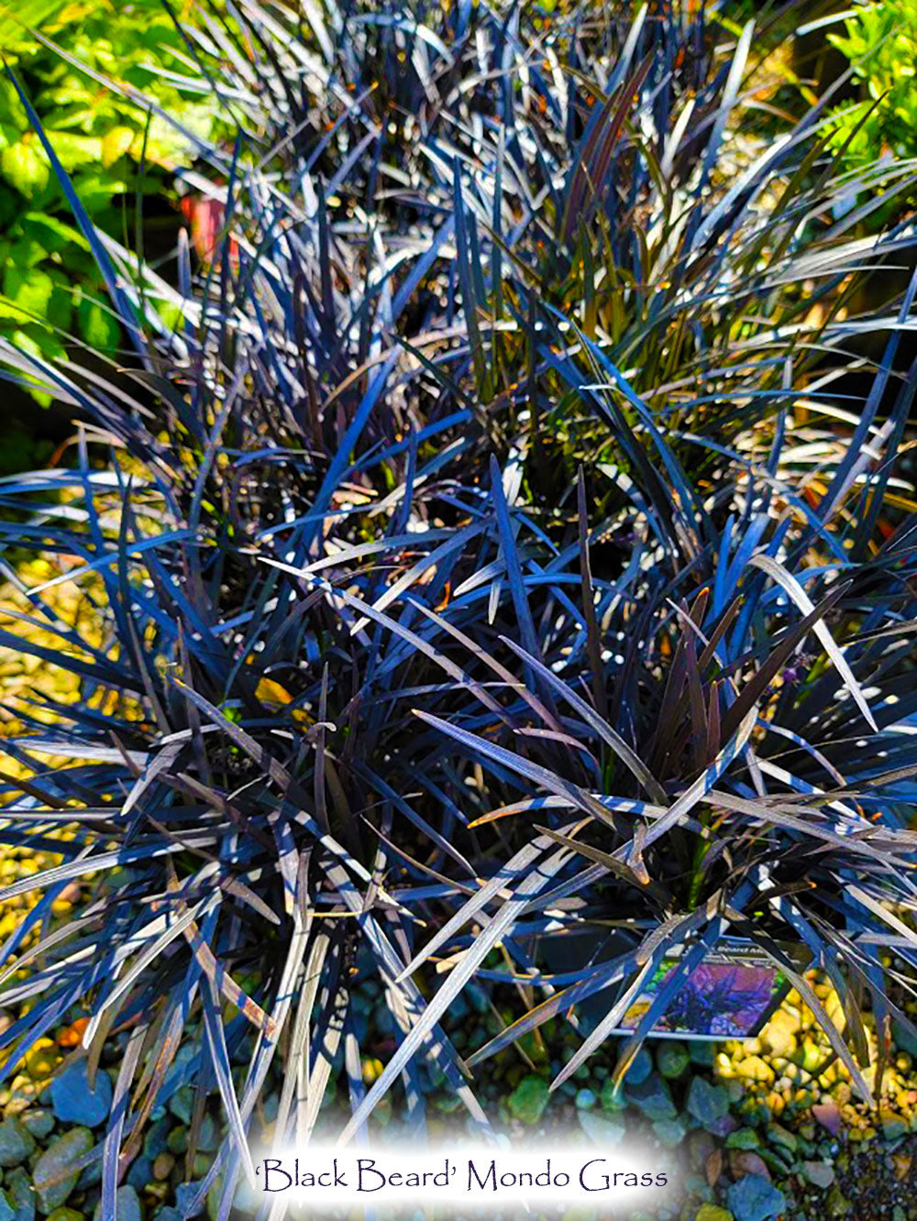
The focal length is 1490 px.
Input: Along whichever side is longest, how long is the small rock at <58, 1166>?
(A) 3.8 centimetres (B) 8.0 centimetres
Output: (A)
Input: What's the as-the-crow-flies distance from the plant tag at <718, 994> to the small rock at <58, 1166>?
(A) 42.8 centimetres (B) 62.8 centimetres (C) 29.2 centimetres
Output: (C)
